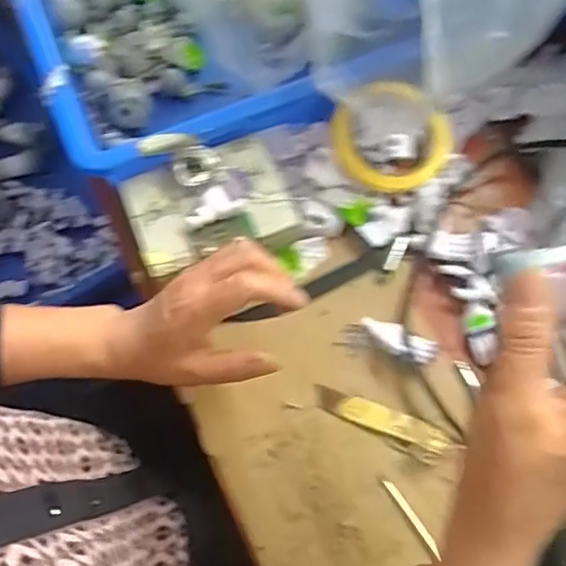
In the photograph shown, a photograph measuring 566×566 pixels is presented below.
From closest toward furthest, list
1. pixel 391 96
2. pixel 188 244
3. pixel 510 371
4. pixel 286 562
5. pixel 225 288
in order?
pixel 510 371, pixel 225 288, pixel 286 562, pixel 188 244, pixel 391 96

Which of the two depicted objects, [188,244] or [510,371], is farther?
[188,244]

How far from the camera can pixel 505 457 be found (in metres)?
0.23

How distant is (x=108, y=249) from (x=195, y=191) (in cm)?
41.0

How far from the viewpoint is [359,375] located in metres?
0.46

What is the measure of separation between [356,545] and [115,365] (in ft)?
0.70

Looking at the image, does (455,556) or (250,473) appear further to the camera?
(250,473)

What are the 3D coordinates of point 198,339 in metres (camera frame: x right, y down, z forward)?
(-0.054, 0.036, 0.377)

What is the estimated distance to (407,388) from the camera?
452 millimetres

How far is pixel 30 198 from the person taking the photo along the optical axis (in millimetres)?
865

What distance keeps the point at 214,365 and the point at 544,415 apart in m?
0.21

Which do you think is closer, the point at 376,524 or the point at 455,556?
the point at 455,556

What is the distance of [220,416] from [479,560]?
0.25 meters

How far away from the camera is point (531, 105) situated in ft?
1.75

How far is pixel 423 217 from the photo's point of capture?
1.659 ft

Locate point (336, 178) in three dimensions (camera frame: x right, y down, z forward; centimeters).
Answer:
(4.6, -9.0, 50.9)

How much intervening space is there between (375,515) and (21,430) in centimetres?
24.8

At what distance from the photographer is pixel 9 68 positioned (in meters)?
0.94

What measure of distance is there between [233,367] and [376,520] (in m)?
0.16

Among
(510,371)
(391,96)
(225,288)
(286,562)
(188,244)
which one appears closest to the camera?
(510,371)

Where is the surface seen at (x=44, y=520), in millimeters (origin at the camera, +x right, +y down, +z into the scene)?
(-114, 114, 282)

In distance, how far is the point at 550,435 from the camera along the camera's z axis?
224 millimetres

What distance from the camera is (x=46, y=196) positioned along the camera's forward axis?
0.86m
